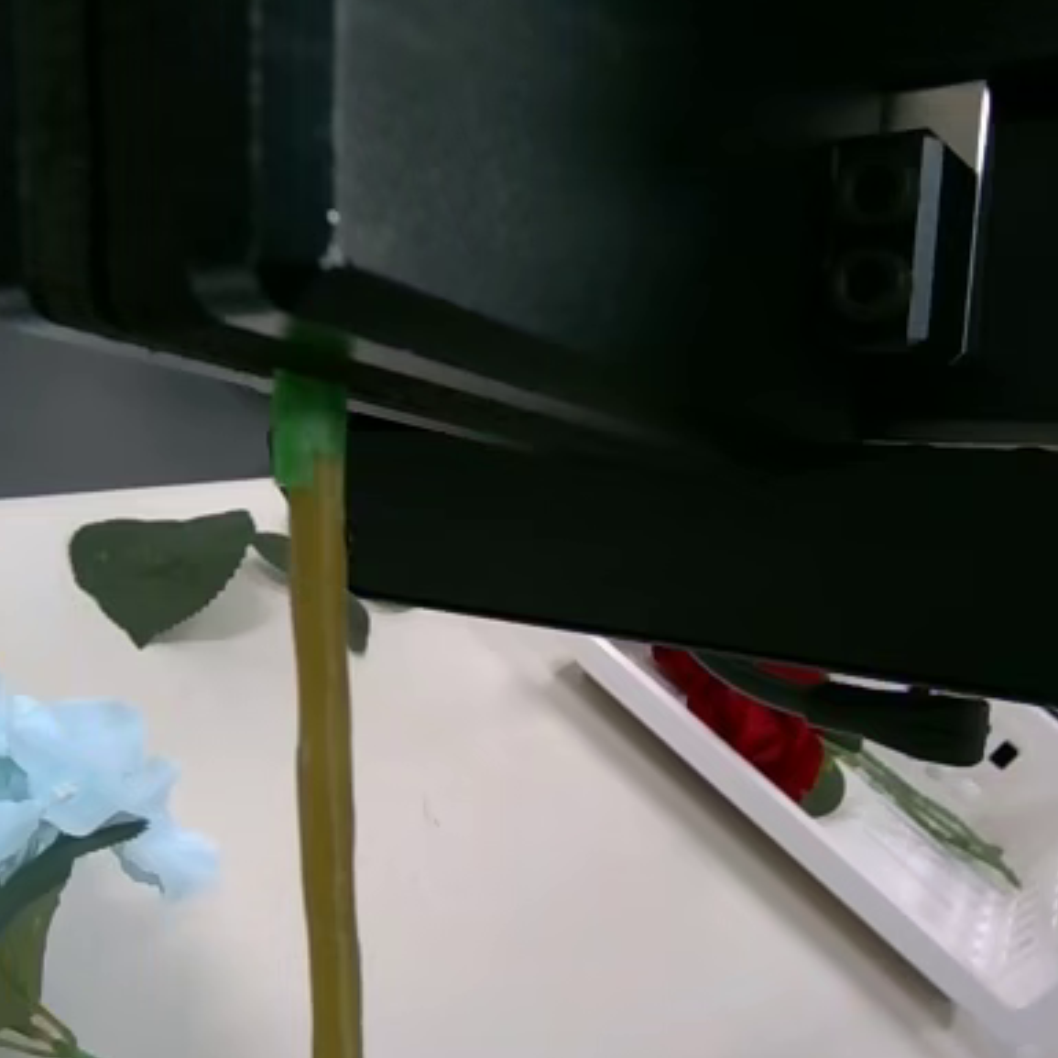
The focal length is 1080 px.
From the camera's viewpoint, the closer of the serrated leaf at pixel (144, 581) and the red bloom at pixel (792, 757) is the serrated leaf.
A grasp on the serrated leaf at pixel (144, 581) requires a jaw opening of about 0.07 m.
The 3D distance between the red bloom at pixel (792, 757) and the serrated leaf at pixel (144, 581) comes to 0.38 m.
